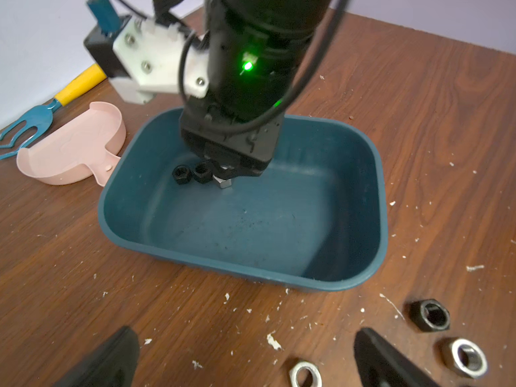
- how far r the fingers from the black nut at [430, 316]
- Distance is 20.1 centimetres.
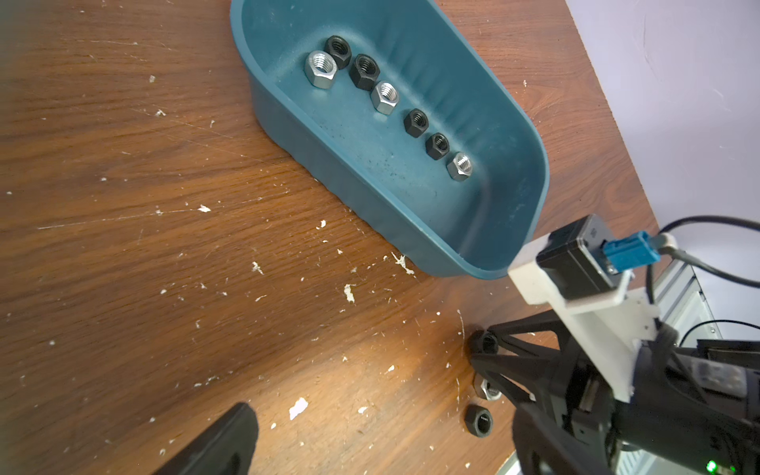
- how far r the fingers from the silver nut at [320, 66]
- Distance is 25.4 centimetres.
